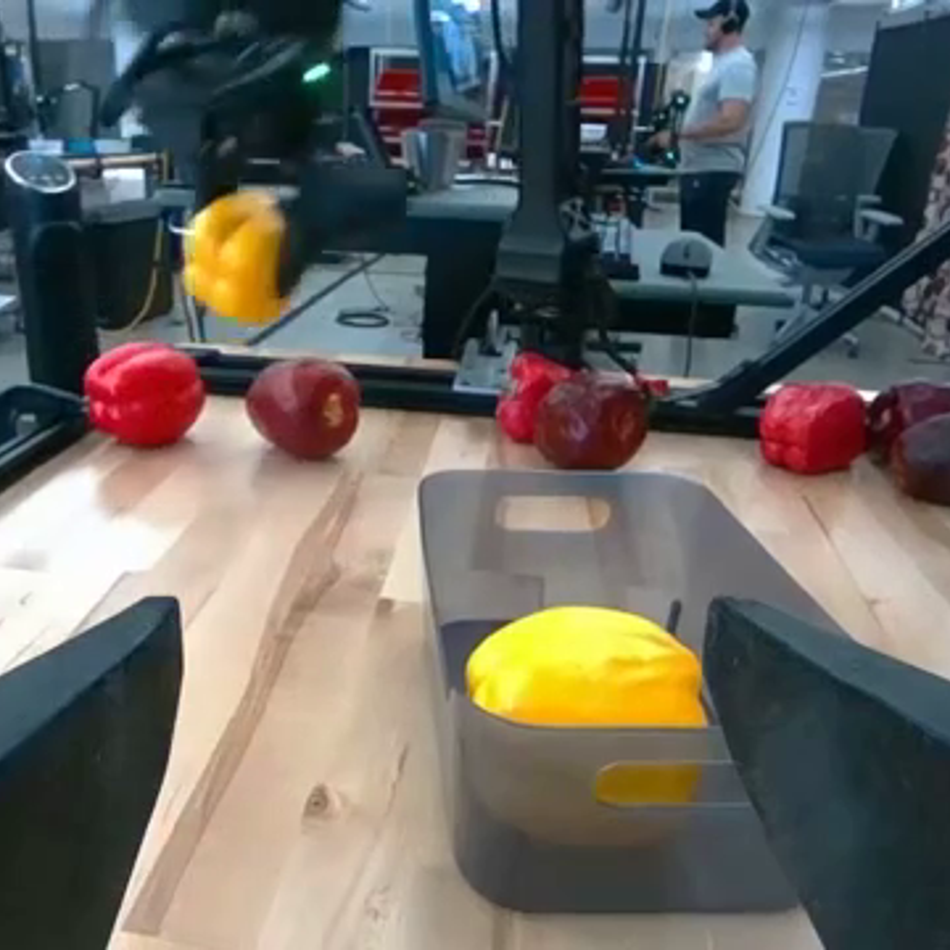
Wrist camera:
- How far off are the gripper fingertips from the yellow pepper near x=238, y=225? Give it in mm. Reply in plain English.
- Looks like 435 mm.
